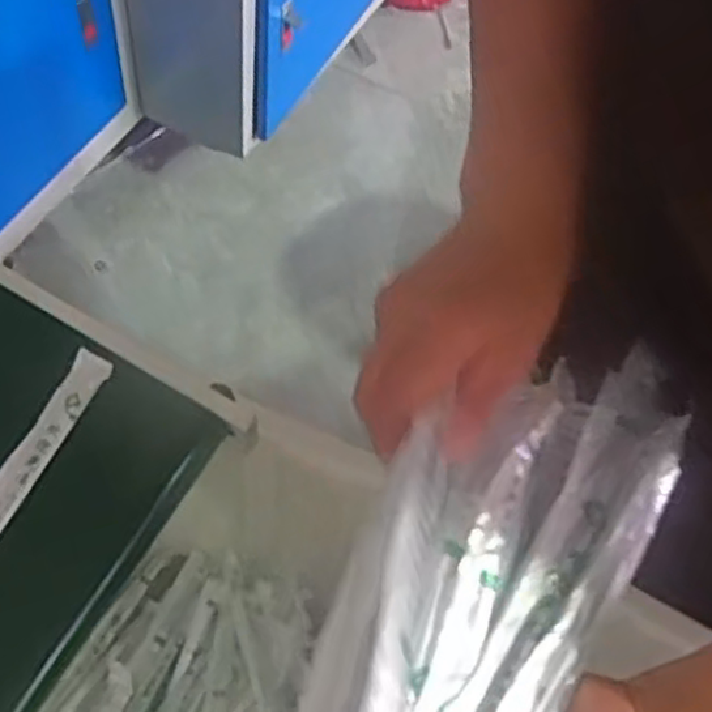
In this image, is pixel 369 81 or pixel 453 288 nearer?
pixel 453 288

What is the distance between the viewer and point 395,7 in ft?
4.85

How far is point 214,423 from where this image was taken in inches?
25.66

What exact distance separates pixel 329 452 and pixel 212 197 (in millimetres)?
742

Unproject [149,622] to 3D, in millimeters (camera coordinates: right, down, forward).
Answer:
(-224, 282, 983)

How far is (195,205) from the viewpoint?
131.1 cm

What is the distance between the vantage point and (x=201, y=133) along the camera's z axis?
46.89 inches

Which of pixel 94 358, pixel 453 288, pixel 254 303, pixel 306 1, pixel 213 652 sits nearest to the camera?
pixel 453 288

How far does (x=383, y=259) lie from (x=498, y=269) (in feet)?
2.98

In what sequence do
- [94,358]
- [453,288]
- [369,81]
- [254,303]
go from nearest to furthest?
[453,288], [94,358], [254,303], [369,81]

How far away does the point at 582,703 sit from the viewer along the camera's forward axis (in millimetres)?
383

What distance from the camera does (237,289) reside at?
124.0 centimetres

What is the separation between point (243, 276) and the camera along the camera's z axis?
1255 millimetres

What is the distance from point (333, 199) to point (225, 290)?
0.773 feet

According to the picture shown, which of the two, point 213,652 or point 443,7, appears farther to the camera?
point 443,7

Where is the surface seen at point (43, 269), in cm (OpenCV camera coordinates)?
(-42.3, -11.6, 116.5)

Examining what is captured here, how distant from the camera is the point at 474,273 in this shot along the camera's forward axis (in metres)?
0.37

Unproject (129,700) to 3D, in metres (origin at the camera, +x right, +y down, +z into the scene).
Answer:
(-0.231, 0.345, 0.936)

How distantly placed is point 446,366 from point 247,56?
0.81 metres

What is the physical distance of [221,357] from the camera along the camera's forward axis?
3.841 ft

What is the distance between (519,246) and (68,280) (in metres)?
0.92

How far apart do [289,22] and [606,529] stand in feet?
2.72
